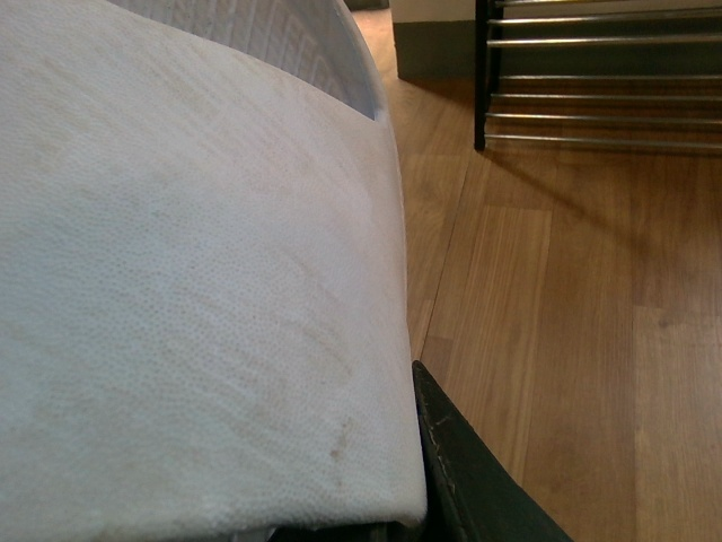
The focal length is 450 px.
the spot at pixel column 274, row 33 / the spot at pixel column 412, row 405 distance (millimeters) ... 86
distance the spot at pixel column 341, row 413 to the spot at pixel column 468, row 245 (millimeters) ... 584
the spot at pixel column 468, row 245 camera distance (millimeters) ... 622
